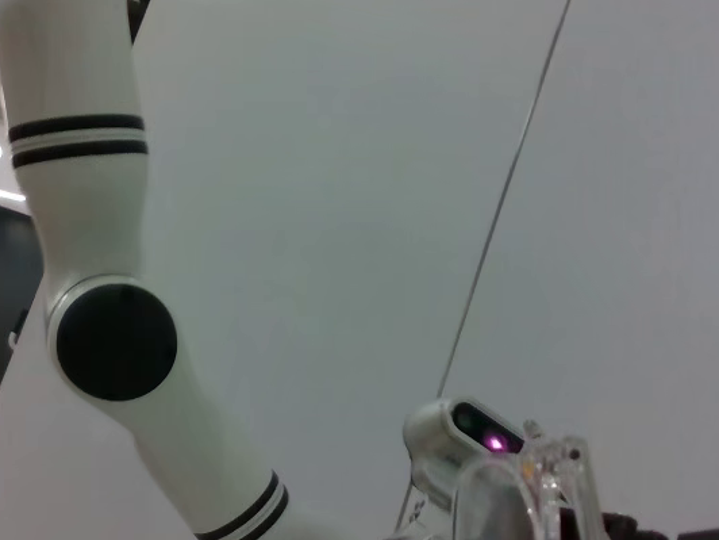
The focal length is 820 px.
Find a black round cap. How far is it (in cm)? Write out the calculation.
Location: (115, 332)
Edges: (57, 342), (176, 342)
Apparent size = 176 - 57 = 119 px
True size ≈ 5.5 cm
Distance = focal length × true size / apparent size = 820 × 5.5 / 119 = 37.9 cm
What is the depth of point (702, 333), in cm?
72.8
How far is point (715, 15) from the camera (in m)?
0.762
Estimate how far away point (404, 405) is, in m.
0.708
